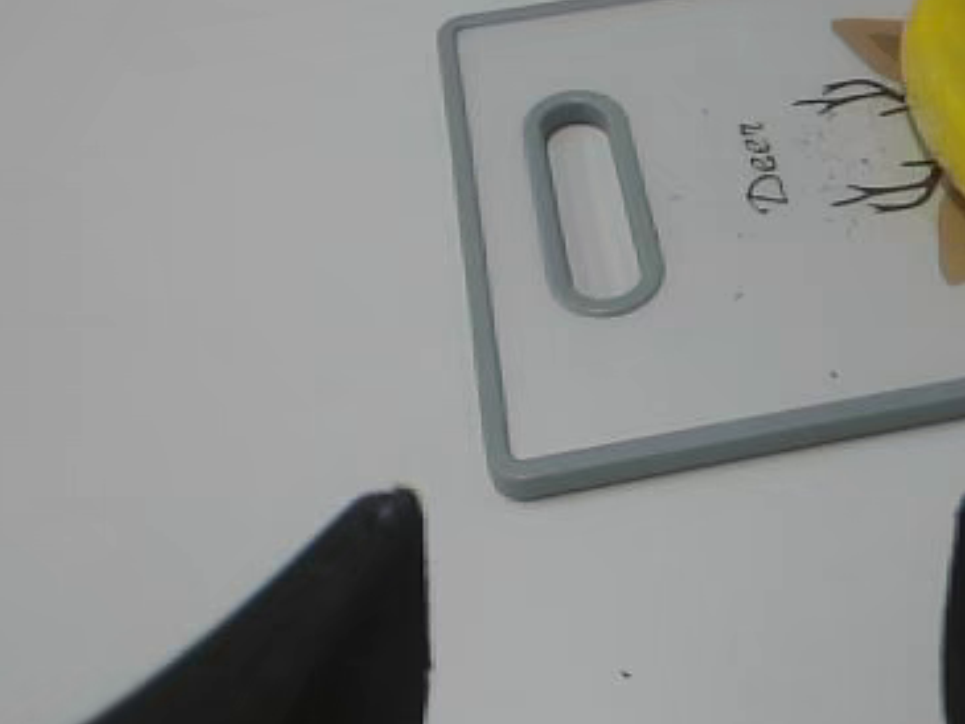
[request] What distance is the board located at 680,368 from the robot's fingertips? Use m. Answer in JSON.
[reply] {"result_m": 0.299}
